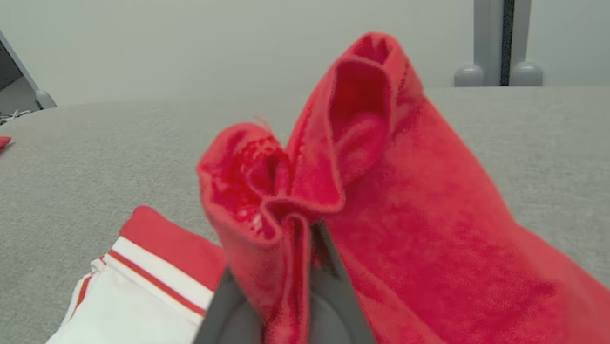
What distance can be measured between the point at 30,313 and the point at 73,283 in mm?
28

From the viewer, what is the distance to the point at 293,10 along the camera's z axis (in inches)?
25.55

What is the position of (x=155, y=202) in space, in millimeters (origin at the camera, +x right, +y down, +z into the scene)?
(-106, 22, 295)

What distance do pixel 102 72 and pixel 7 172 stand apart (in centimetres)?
55.3

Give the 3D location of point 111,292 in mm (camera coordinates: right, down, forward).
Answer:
(-100, 62, 213)

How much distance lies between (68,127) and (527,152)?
0.461m

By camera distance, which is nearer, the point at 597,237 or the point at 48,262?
the point at 597,237

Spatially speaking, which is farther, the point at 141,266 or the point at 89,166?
the point at 89,166

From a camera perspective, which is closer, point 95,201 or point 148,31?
point 95,201

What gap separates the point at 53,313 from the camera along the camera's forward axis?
0.232 meters

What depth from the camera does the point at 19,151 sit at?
449 mm

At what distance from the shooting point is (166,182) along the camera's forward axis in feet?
1.034

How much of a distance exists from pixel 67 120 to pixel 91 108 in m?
0.034

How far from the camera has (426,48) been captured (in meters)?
0.610

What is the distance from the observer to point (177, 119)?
41.9 cm

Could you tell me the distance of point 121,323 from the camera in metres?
0.197

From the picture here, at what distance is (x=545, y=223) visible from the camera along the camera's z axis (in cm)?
20.6
